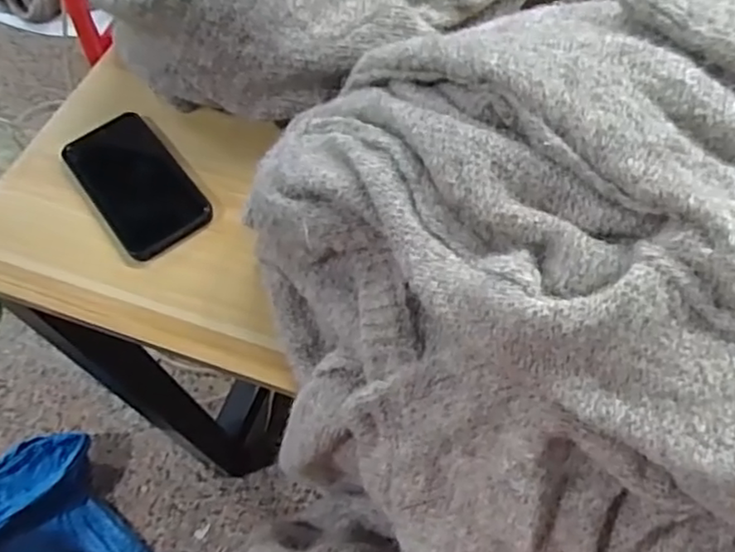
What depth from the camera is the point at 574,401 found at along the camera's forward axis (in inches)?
13.49

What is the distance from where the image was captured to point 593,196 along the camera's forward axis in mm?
361

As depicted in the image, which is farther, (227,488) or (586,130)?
(227,488)

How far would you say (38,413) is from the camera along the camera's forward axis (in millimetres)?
1219

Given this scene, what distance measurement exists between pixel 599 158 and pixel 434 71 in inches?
5.30

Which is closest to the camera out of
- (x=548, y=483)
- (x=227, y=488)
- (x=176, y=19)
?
(x=548, y=483)

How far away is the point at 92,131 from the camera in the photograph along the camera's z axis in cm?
61.2

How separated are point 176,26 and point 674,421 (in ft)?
1.490

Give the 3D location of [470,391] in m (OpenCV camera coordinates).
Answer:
(0.061, 0.067, 0.382)

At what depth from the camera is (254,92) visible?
21.60 inches

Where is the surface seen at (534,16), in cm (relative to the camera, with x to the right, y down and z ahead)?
(12.4, -19.2, 46.6)

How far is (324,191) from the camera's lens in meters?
0.428

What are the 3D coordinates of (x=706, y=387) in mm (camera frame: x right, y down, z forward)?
(176, 58, 332)

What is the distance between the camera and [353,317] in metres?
0.438

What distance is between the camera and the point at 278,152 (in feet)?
1.529

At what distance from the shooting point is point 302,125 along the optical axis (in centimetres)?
49.4

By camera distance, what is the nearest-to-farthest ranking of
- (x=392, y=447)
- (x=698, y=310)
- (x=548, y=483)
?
(x=698, y=310), (x=548, y=483), (x=392, y=447)

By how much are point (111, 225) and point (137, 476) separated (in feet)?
2.330

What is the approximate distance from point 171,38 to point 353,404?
1.098 ft

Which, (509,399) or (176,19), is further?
(176,19)

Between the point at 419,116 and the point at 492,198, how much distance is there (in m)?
0.077

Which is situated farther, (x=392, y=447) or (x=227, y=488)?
(x=227, y=488)

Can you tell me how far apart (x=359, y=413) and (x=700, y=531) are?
0.701ft
